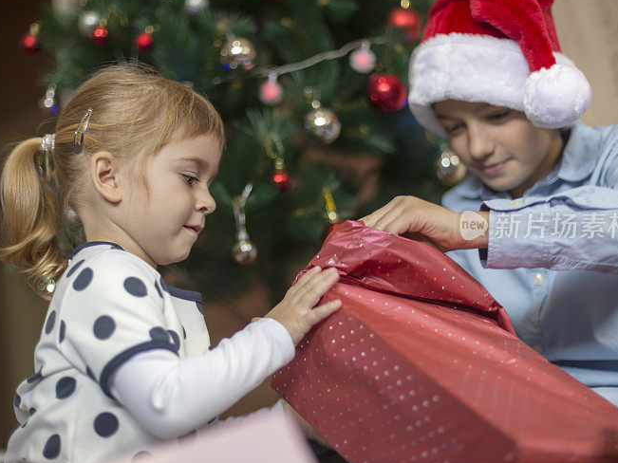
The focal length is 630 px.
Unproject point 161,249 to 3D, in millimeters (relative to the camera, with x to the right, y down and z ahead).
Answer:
(-186, 22, 789)

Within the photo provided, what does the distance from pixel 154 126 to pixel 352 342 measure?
38 cm

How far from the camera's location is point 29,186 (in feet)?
2.83

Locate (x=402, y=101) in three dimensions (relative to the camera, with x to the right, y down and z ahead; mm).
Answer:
(187, -258, 1250)

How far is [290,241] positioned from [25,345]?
127 cm

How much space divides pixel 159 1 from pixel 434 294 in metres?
0.95

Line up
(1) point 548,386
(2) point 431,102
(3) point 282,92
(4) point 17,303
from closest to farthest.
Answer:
(1) point 548,386, (2) point 431,102, (3) point 282,92, (4) point 17,303

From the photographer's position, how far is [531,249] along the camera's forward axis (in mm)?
797

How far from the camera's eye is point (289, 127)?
1.26m

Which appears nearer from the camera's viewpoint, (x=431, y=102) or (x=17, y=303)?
(x=431, y=102)

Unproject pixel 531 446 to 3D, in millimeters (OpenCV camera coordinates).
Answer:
(163, 158, 467)

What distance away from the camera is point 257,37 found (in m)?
1.37

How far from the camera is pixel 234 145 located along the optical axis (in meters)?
1.28

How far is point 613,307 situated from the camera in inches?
37.1

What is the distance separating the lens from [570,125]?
1.04 m

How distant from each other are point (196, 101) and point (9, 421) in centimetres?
172

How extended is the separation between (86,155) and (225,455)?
590 millimetres

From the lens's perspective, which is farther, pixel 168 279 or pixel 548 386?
pixel 168 279

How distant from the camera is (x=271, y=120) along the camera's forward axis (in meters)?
1.26

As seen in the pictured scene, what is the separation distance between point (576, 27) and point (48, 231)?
129 centimetres

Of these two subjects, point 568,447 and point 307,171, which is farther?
point 307,171

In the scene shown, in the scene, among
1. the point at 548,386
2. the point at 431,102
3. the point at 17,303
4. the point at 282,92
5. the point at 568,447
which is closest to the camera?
the point at 568,447

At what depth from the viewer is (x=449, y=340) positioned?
62 cm
